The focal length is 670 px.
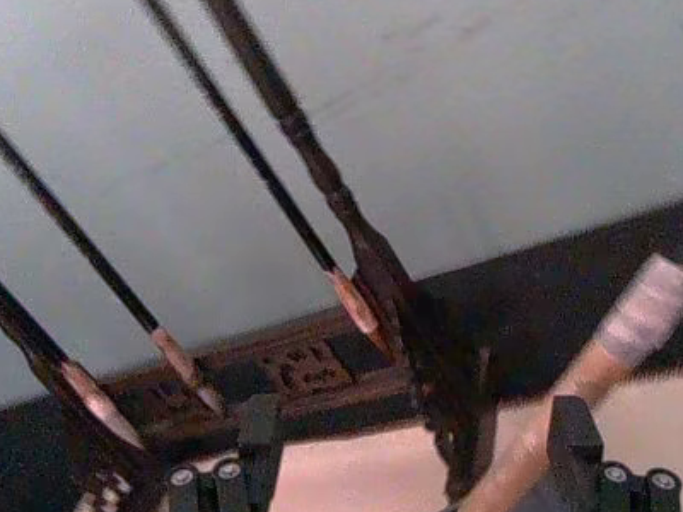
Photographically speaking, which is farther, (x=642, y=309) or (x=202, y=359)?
(x=202, y=359)

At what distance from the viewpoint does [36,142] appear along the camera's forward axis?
0.572 metres

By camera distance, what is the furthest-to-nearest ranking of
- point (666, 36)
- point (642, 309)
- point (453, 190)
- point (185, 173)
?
point (185, 173) > point (453, 190) > point (666, 36) > point (642, 309)

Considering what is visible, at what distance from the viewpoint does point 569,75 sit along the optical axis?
1.342 feet

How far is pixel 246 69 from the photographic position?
27.1 cm

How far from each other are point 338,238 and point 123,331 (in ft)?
0.913

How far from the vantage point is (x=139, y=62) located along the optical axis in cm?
49.5

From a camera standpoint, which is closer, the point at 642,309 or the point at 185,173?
the point at 642,309

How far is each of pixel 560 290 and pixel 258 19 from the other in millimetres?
269

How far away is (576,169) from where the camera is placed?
0.445 meters

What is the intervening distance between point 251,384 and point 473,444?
0.131 meters

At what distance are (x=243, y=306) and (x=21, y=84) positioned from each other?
0.259m

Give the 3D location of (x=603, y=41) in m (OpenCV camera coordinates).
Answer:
(0.159, -0.130, 0.390)

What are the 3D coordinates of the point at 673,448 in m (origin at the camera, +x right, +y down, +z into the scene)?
(0.148, 0.086, 0.297)

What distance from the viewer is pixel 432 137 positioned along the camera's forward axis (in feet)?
1.519

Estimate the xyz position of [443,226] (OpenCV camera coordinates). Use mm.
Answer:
(77, -23, 505)

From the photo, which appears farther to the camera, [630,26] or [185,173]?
[185,173]

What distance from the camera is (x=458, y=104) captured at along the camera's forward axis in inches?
17.44

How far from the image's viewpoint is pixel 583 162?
0.441 meters

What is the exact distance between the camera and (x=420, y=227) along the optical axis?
0.513 m

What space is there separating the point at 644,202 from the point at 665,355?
143 mm

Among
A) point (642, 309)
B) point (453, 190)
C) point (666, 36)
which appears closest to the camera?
point (642, 309)

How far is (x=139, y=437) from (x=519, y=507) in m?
0.270
